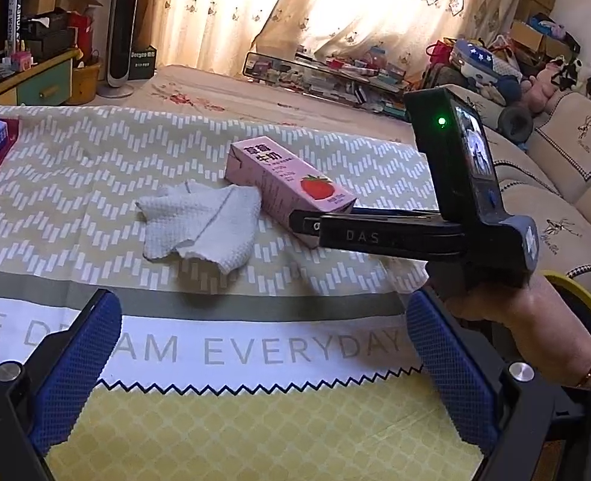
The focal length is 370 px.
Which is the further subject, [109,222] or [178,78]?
[178,78]

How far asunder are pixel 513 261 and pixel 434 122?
0.092 m

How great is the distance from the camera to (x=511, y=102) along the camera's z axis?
6.502ft

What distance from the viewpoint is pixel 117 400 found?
0.170m

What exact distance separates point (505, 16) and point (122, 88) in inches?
116.15

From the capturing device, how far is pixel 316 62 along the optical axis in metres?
2.445

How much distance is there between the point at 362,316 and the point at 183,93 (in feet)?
6.336

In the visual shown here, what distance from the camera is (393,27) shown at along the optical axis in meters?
2.397

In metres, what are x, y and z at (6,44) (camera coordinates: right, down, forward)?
(-1.377, -0.904, 1.183)

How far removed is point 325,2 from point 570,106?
6.090ft

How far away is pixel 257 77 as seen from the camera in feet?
7.841

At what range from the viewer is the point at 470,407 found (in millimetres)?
74

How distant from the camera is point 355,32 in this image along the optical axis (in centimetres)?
244.3

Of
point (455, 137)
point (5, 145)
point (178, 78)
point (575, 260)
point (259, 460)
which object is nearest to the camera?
point (259, 460)

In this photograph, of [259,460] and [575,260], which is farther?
[575,260]

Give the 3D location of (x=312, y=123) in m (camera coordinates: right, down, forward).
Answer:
(0.098, -0.644, 1.981)

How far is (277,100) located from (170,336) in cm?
212.2

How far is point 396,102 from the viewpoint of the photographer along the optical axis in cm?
244.3

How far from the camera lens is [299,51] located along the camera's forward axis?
8.258ft

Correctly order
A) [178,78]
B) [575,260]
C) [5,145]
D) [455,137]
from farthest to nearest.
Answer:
[178,78] → [575,260] → [5,145] → [455,137]

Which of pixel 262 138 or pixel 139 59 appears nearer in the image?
pixel 262 138

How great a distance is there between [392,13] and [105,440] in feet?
9.616

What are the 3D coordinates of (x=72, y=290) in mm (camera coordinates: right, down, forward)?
(-143, 36, 209)
